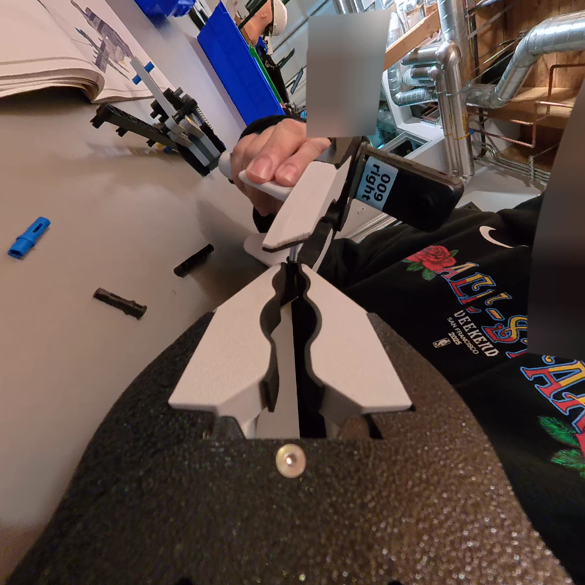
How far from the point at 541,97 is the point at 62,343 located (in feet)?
13.642

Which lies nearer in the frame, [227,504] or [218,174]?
[227,504]

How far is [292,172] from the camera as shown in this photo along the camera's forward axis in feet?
0.464

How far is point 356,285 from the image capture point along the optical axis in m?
0.342

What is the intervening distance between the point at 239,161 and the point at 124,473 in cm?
20.3

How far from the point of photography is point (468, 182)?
3481 mm

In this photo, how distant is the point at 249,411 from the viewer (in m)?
0.070

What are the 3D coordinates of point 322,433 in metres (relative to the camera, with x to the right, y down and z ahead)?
(0.028, 0.133, 0.232)

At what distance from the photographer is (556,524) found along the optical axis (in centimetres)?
16.3

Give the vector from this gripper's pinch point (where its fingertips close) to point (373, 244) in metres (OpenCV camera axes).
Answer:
(0.130, -0.064, 0.245)

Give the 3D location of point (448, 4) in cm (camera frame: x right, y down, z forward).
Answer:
(162.7, -301.1, 256.8)

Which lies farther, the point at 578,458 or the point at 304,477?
the point at 578,458

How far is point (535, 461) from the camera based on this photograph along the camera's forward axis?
183 mm

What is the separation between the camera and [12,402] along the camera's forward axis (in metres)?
0.085

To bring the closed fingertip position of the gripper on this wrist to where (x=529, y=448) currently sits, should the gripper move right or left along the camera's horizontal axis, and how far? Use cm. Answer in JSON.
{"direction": "right", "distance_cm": 18.3}

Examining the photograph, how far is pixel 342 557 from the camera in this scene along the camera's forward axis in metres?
0.039

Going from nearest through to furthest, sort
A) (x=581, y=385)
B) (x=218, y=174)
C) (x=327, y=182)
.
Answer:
(x=327, y=182), (x=581, y=385), (x=218, y=174)

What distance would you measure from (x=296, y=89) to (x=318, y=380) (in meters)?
4.974

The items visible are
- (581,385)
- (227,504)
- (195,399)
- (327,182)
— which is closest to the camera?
(227,504)

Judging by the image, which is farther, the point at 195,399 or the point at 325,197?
the point at 325,197

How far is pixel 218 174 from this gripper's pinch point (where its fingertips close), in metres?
0.256

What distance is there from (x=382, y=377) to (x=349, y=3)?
21.242 ft

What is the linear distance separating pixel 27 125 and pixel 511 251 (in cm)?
42.2

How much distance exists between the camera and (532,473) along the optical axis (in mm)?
179

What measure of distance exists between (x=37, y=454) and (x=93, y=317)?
56mm

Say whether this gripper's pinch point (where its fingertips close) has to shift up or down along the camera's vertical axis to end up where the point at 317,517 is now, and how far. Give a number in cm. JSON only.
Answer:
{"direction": "down", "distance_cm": 5.4}

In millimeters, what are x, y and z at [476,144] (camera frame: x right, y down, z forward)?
(2645, -2117, 3519)
